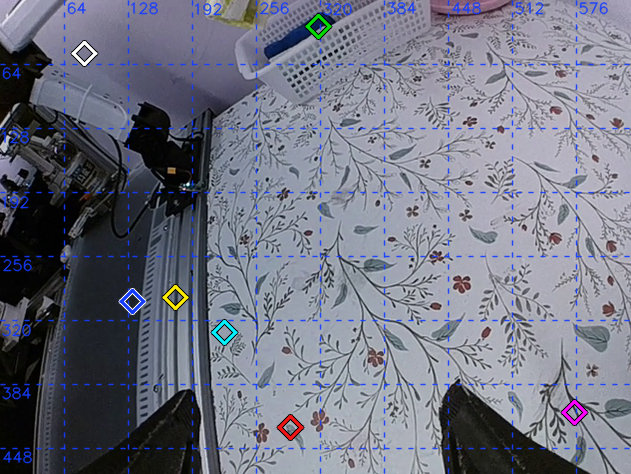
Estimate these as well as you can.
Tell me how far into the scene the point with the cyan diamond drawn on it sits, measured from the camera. 367 millimeters
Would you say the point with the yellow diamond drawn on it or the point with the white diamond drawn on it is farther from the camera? the point with the white diamond drawn on it
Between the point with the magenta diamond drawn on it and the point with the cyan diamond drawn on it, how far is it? 348 millimeters
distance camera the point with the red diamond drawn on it 273 millimeters
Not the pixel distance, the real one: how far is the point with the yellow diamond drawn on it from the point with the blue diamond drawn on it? 123 millimeters
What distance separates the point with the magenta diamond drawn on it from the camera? 171 millimeters
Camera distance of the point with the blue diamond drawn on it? 494 millimeters
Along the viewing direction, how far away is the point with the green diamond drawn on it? 562 millimeters
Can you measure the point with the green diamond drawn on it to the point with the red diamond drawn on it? 640 millimeters
